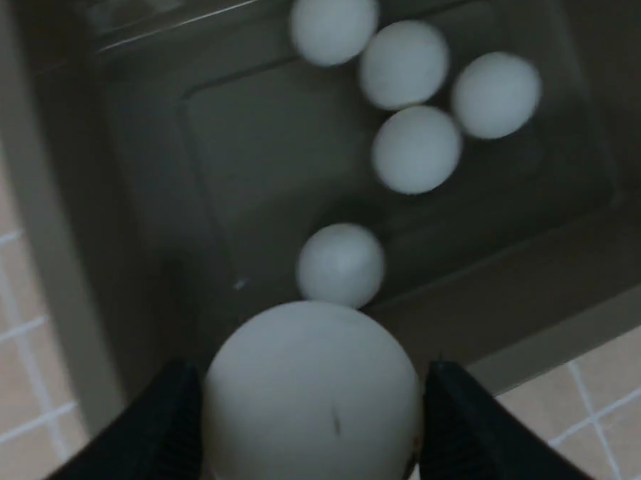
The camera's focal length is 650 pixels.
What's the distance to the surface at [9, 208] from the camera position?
29.0 centimeters.
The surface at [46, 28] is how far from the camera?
24.3 centimeters.
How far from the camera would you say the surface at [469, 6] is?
34.3 centimeters.
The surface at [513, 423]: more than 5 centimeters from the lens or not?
Yes.
